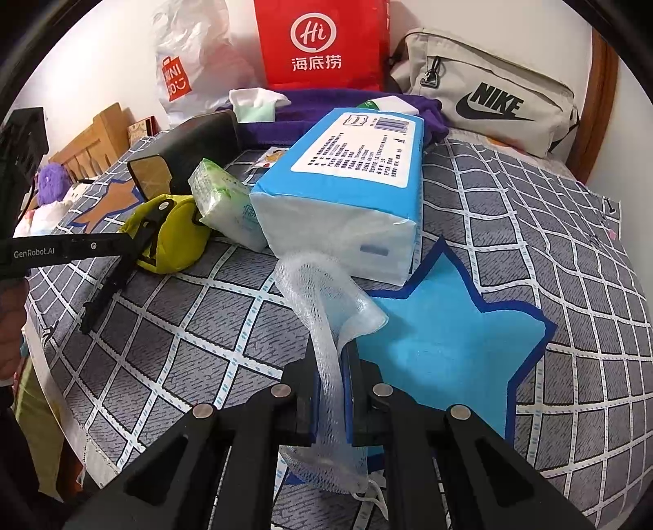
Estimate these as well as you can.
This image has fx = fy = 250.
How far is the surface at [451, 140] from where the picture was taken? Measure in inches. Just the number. 11.0
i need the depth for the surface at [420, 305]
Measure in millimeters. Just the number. 136
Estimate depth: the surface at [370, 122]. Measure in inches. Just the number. 6.7
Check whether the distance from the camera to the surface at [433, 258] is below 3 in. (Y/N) N
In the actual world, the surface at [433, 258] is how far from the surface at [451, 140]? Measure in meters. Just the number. 0.232
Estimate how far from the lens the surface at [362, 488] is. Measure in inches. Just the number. 3.0
